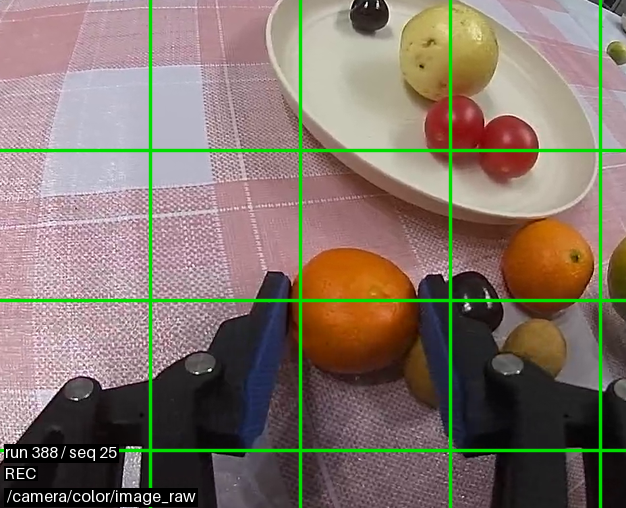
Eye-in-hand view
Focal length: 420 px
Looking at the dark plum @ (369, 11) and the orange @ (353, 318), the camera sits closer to the orange.
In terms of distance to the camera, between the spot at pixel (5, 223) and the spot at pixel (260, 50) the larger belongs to the spot at pixel (260, 50).
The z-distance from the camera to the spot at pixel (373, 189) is 0.175 meters.
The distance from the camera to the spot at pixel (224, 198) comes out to 0.157 meters.
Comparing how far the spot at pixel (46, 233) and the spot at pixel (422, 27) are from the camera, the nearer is the spot at pixel (46, 233).
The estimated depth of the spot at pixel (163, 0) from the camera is 0.211 meters.
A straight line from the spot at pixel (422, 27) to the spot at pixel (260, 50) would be 0.089 meters long.
